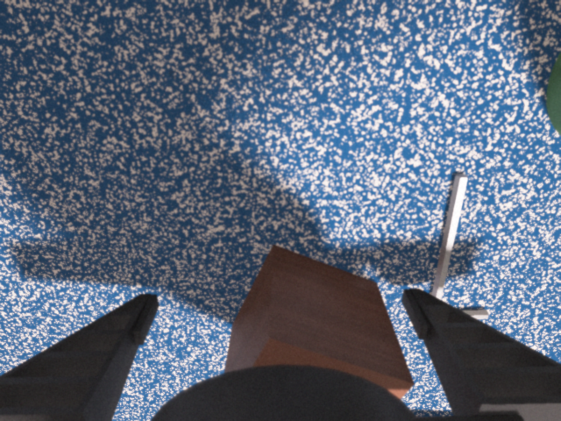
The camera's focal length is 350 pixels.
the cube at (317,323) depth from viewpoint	0.101 meters
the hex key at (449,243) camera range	0.122 meters
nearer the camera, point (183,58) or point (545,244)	Point (183,58)
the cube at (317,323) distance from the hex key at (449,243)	0.057 meters
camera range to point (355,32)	0.095 meters
